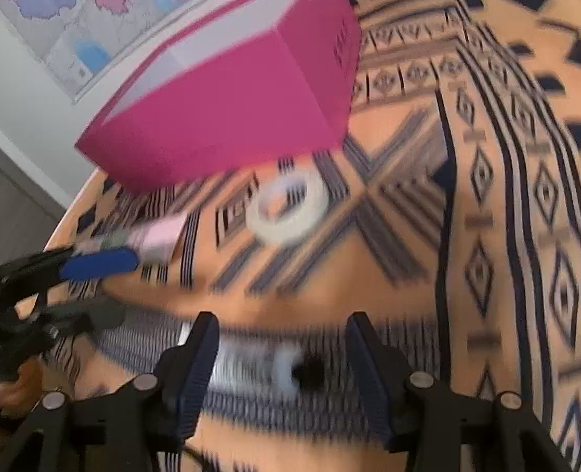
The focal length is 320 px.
(1) Range to point (220, 293)? Measure in millimeters.
Solution: 202
(2) Is point (470, 411) less than 100 mm out from the lens?
Solution: Yes
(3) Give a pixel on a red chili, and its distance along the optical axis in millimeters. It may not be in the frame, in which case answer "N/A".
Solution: N/A
(4) Camera distance of the white tube at (262, 368)? Measure in millimeters. It may not be in the frame, in which case answer "N/A".
Solution: 155
